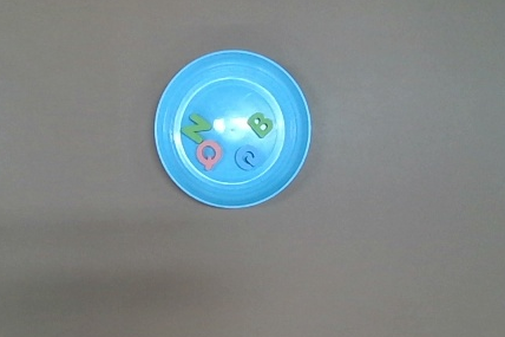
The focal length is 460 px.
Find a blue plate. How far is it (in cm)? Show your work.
Position in the image: (233, 117)
Edges: (233, 51), (233, 207)
Apparent span = 207 - 51 = 156 px
True span ~ 19.7 cm
Depth = focal length * true span / apparent span = 460 * 19.7 / 156 = 58.1 cm
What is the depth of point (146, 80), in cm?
59.9
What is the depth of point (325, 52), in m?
0.591
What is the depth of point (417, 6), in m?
0.583
